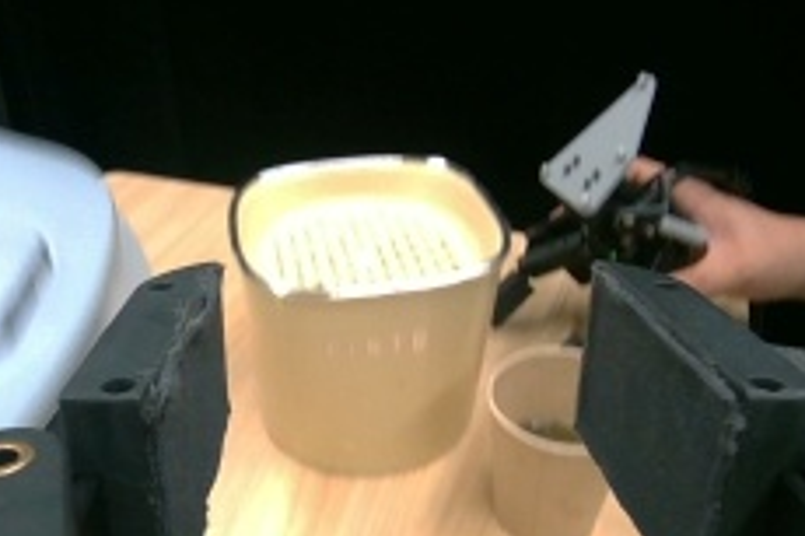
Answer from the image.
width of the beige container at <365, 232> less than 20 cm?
yes
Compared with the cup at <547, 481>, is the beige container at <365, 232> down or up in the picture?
up
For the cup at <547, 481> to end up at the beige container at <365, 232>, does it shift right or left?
left
